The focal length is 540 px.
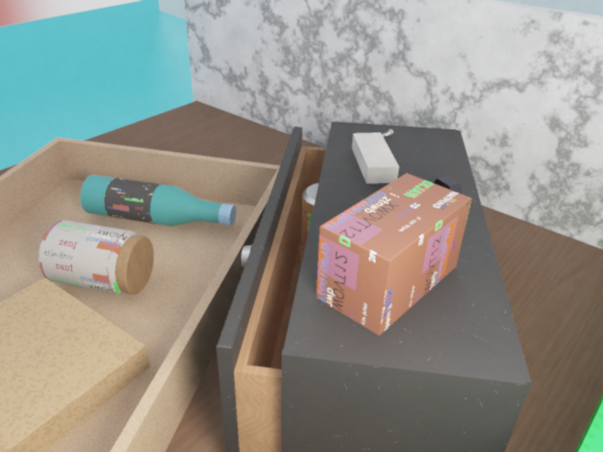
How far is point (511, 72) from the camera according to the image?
0.770 meters

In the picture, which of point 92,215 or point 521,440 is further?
point 92,215

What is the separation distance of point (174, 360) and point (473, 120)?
58.4cm

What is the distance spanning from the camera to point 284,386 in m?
0.409

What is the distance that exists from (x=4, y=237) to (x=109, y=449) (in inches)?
16.69

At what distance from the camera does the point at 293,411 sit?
16.67 inches

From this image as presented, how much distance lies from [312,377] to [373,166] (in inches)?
10.78

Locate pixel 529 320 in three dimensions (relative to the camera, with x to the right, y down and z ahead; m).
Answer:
(0.275, 0.114, 0.664)

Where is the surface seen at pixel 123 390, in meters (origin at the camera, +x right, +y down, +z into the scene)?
(-0.185, 0.171, 0.555)

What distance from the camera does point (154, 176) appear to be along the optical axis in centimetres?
87.8

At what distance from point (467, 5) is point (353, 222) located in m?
0.513

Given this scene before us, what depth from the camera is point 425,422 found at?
1.345 ft

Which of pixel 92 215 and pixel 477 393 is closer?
pixel 477 393

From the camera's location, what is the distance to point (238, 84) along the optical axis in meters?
1.140

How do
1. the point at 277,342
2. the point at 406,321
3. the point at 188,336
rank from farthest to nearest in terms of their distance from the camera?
the point at 277,342 > the point at 188,336 > the point at 406,321

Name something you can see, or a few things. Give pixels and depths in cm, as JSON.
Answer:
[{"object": "jar", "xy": [96, 257], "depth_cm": 63.3}, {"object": "bottle", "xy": [150, 203], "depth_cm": 77.5}, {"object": "box", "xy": [390, 250], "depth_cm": 37.9}, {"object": "block", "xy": [374, 158], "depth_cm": 61.2}]

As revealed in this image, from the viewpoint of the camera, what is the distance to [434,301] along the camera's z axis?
443 millimetres

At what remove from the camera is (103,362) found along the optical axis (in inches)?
21.32
